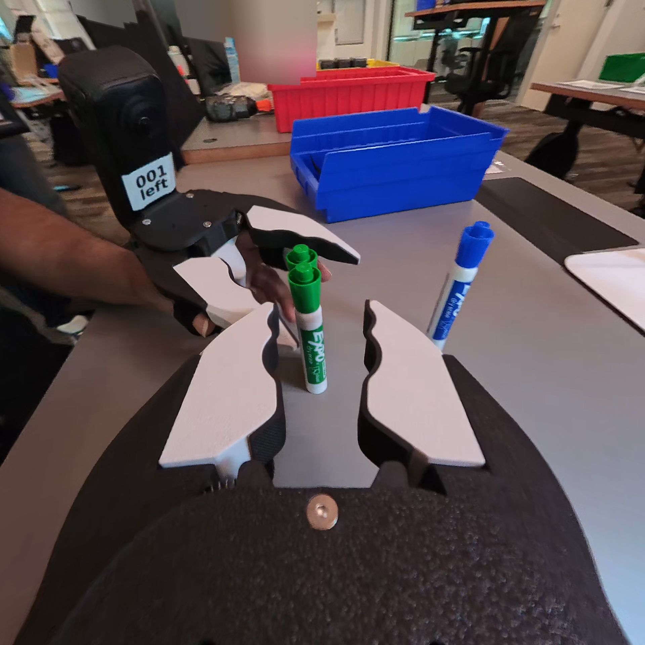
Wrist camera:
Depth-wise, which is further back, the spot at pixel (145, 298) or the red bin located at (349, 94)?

the red bin located at (349, 94)

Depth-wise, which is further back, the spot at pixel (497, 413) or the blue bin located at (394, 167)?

the blue bin located at (394, 167)

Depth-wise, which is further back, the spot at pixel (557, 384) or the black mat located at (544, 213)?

the black mat located at (544, 213)

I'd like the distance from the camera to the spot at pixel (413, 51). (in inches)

~188.5 in

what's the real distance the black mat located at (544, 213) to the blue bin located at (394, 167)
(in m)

~0.257 m

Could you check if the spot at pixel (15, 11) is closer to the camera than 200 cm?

no

